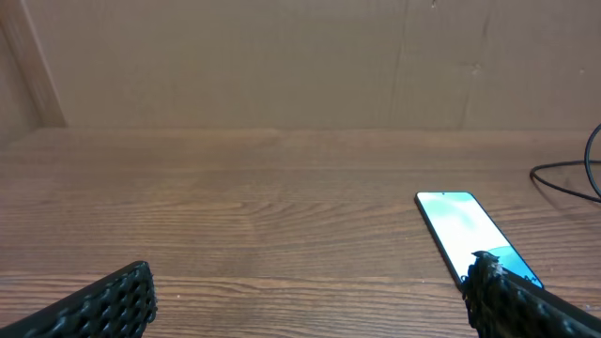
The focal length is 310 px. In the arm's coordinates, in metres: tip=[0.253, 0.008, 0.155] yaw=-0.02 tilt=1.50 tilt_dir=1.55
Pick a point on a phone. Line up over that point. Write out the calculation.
Phone: at (466, 233)
Spot straight below the gripper: below the image
Error right in the image ≈ 0.187 m
Error up in the image ≈ 0.192 m
Image right, in the arm's axes = (cos(yaw), sin(yaw)) = (cos(-0.02), sin(-0.02)) = (1.000, -0.020)
Image up, in the arm's axes = (-sin(yaw), cos(yaw)) = (0.020, 1.000)
Move = error right × image right + error up × image up = 0.187 × (1.000, -0.020) + 0.192 × (0.020, 1.000) = (0.191, 0.188) m
Target = tip + move = (0.253, 0.008) + (0.191, 0.188) = (0.444, 0.196) m
Length of the move = √(0.191² + 0.188²) = 0.268 m
Lined up already (within 0.02 m)? 0.268 ≥ 0.02, so no
